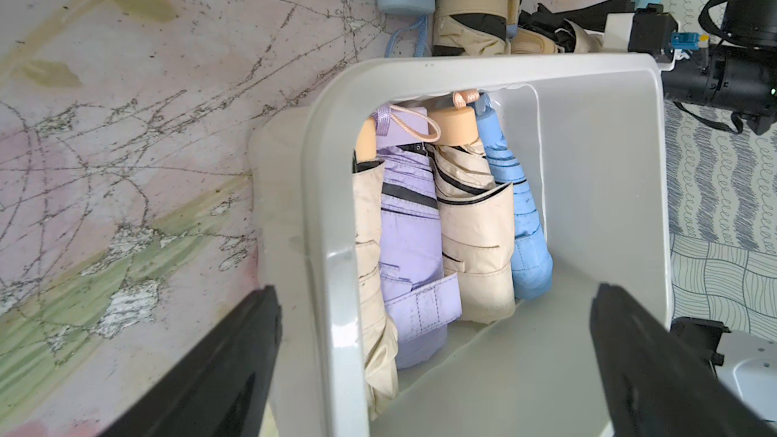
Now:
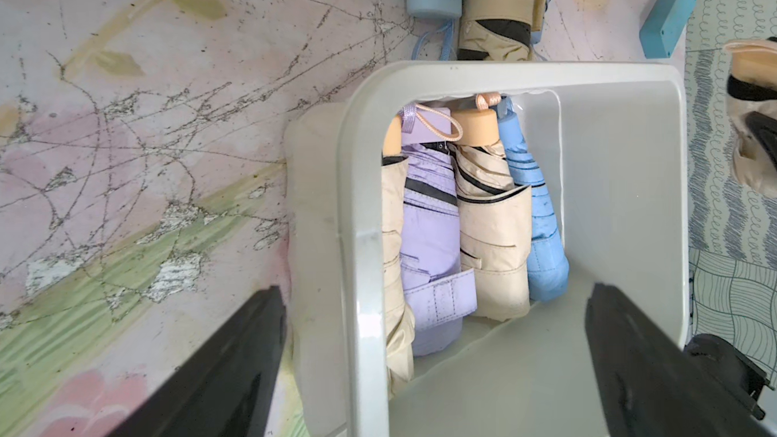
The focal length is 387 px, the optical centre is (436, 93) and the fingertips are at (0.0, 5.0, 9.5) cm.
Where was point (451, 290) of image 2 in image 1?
[435, 297]
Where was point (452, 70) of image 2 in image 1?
[427, 67]
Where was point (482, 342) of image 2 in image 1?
[468, 348]
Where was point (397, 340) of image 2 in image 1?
[379, 356]
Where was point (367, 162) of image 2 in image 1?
[337, 169]
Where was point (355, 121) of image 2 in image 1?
[322, 126]
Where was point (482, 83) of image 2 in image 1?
[459, 80]
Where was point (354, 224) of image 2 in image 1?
[326, 236]
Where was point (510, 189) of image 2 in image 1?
[491, 188]
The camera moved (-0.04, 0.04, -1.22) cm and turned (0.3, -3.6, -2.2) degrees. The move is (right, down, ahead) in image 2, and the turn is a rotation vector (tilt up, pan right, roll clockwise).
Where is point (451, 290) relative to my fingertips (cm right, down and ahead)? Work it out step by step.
In image 1: (435, 297)
Lens distortion: small
Without the rotation = (435, 297) rotated by (-0.3, 3.6, 2.2) degrees = (451, 300)
Parallax in y = 300 - 290 = 10 px
Pixels from centre = 300 - 93 = 207 px
Depth = (focal length * move down - pixels from centre * move ahead) / parallax = (387 * 0.04 - 207 * (-1.22)) / 10 = (15.48 - (-252.54)) / 10 = 268.02 / 10 = 26.8 cm
Right of the camera ≈ 1.1 cm
Down from the camera ≈ 12.9 cm
Offset = (right, down, depth) - fingertips = (1.1, 12.9, 26.8) - (0.0, 5.0, 9.5) = (1.1, 7.9, 17.3) cm
If I closed now, would that point be between the fingertips? no
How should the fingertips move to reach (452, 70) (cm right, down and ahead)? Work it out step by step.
In image 1: (427, 67)
Lens distortion: small
Without the rotation = (427, 67) rotated by (-0.3, 3.6, 2.2) degrees = (452, 69)
Parallax in y = 69 - 70 = -1 px, too small to triangulate
Estimated depth ≈ 15.1 cm
Right of the camera = (x - centre x) * depth / focal length = (452 - 436) * 15.1 / 387 = 0.6 cm
Down from the camera = (y - centre y) * depth / focal length = (70 - 93) * 15.1 / 387 = -0.9 cm
Offset = (right, down, depth) - fingertips = (0.6, -0.9, 15.1) - (0.0, 5.0, 9.5) = (0.6, -5.9, 5.6) cm
If I closed now, would that point be between the fingertips? no
